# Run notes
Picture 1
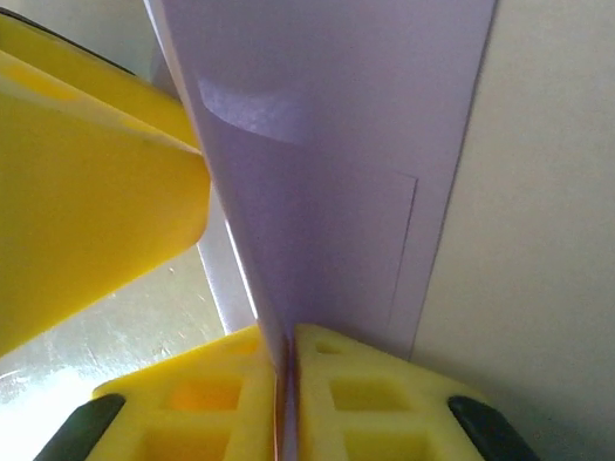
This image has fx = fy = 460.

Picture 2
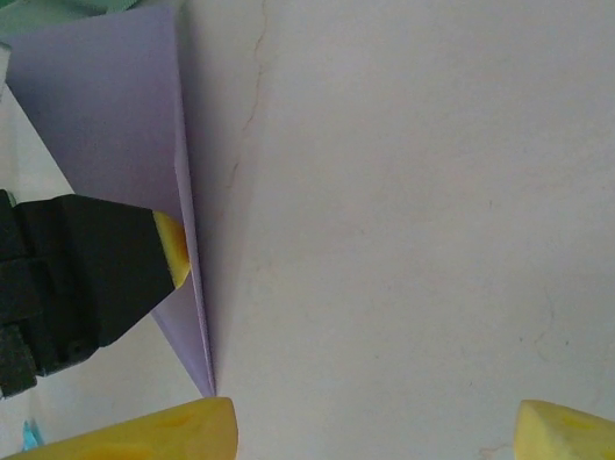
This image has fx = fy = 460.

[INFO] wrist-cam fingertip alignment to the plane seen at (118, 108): Left 14.8 centimetres / up 3.2 centimetres.
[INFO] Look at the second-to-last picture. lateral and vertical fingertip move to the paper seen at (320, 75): Right 0.6 centimetres / up 4.9 centimetres.
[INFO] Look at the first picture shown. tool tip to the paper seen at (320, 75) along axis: 2.5 centimetres.
